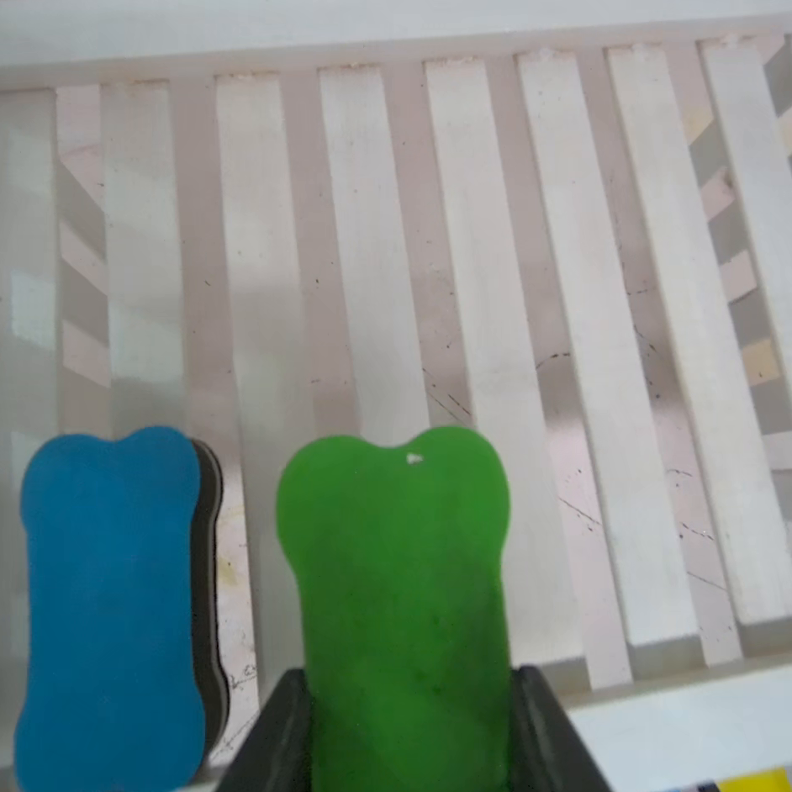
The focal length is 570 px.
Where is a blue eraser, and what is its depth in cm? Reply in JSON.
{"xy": [109, 724], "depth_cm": 11.5}
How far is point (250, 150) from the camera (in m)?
0.16
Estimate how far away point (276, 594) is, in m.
0.14
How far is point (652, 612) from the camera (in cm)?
14.6
